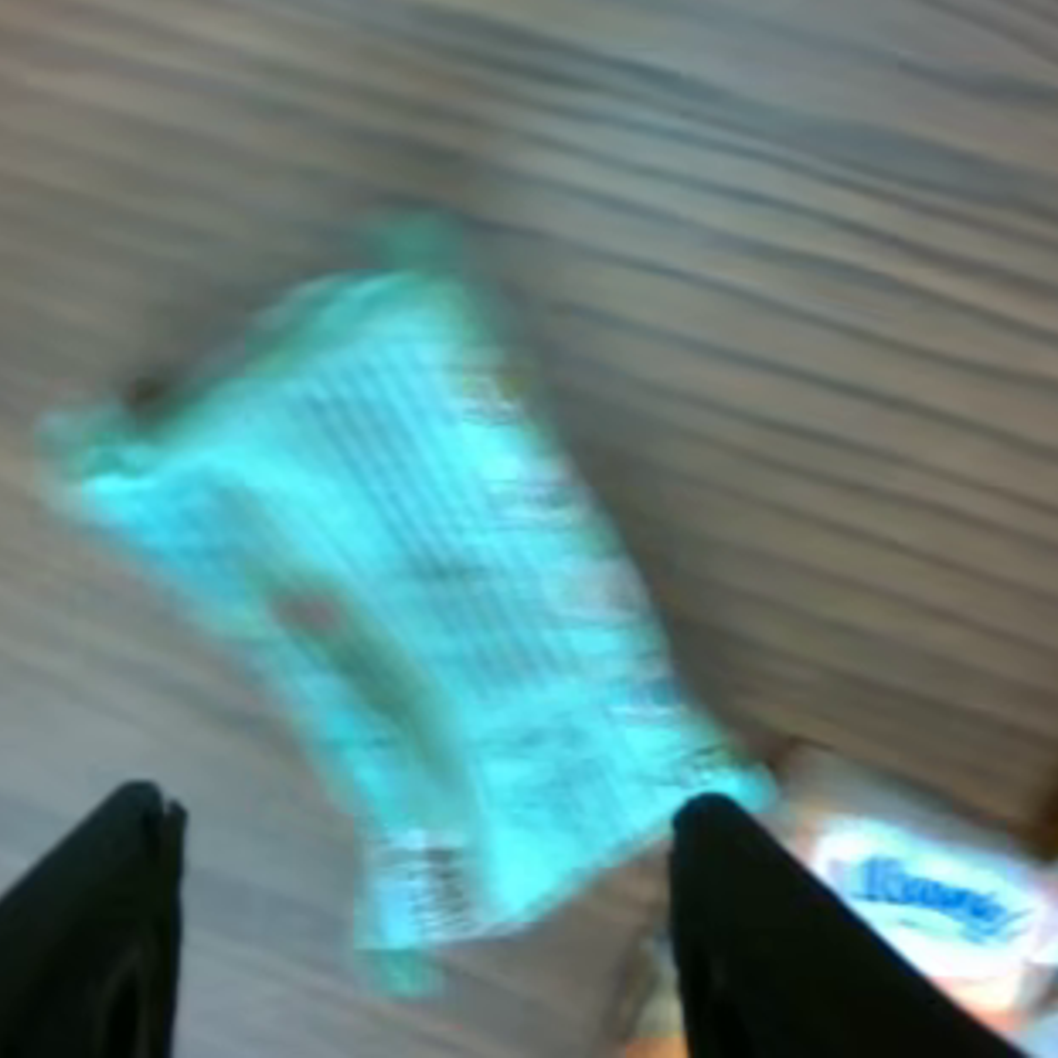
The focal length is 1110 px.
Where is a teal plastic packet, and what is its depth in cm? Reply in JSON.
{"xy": [345, 498], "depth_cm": 16.2}
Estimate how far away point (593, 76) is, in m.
0.18
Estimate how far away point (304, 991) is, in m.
0.22
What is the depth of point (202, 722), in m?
0.20
